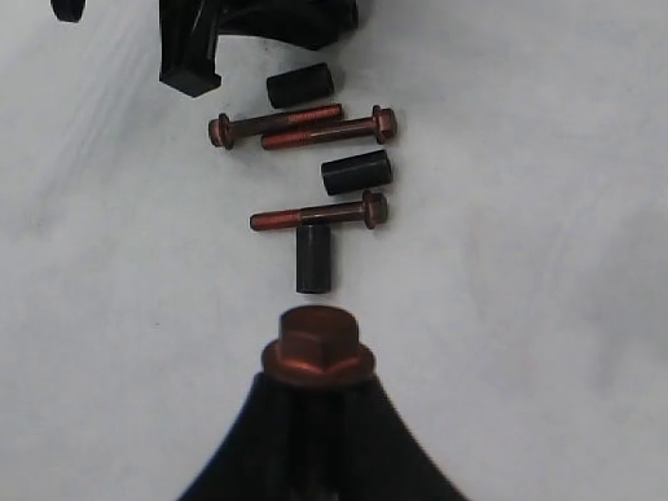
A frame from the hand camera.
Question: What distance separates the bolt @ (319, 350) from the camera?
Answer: approximately 10.1 cm

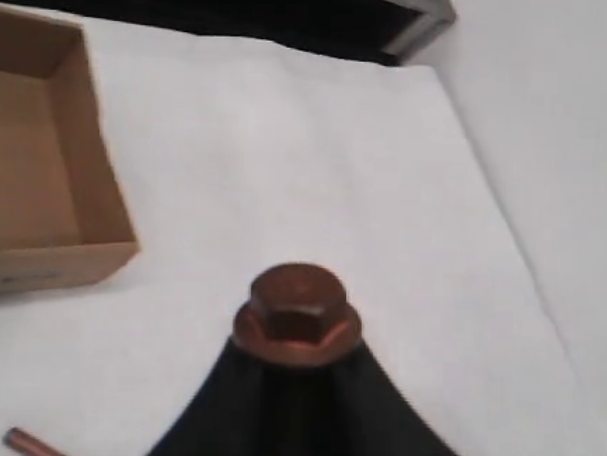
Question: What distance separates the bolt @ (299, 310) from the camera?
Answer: approximately 10.0 cm

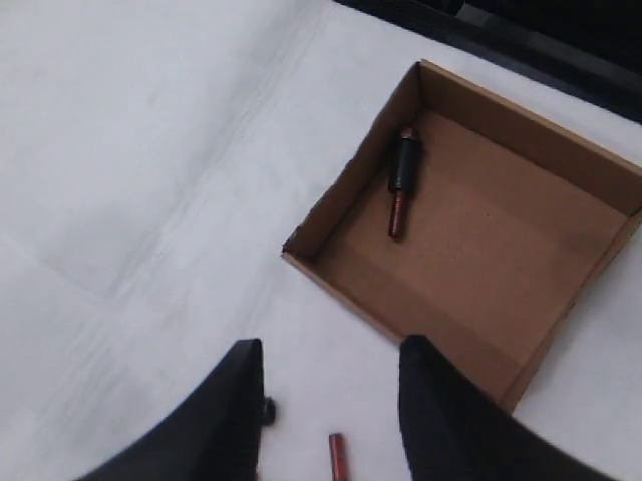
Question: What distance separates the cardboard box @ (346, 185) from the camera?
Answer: approximately 33.0 cm

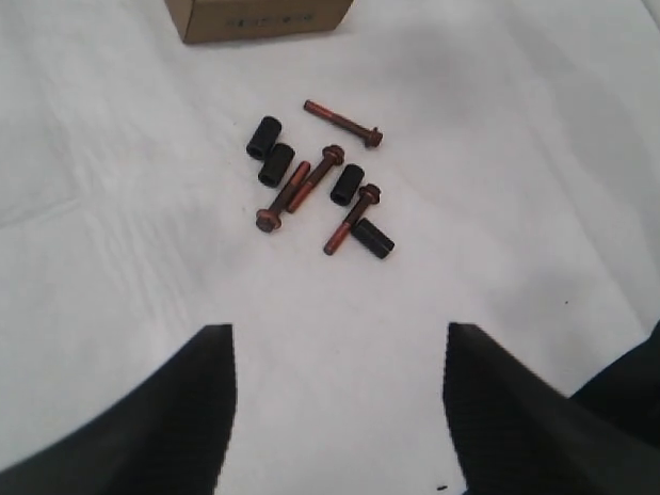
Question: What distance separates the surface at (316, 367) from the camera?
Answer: approximately 38.4 cm

